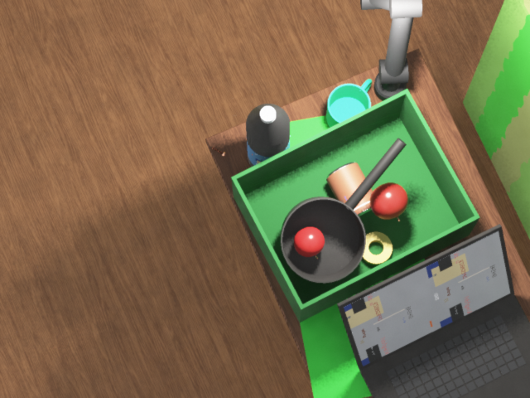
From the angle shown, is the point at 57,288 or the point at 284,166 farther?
the point at 57,288

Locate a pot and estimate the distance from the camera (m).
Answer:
(333, 229), 3.117 m

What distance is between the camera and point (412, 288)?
2.994 metres

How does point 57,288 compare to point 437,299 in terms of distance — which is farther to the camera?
point 57,288

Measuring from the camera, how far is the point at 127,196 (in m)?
3.919

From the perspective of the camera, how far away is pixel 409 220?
10.445 ft

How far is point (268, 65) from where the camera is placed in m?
3.998

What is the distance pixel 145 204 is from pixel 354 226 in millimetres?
936

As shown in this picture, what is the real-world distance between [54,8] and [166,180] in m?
0.561

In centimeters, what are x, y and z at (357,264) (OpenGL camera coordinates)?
(18.4, -13.1, -303.1)

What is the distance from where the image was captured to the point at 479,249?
299.7 cm

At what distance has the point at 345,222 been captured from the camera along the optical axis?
10.225 feet

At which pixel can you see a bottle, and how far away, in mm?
(267, 133), 2956 mm

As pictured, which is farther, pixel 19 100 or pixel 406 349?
pixel 19 100

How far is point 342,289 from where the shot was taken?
3001 mm

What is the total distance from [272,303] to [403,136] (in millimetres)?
792

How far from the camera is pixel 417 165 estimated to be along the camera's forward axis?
126.41 inches

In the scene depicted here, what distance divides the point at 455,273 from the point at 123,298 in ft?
3.686

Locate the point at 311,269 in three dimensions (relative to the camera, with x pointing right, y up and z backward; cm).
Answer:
(9.6, -14.5, -312.0)
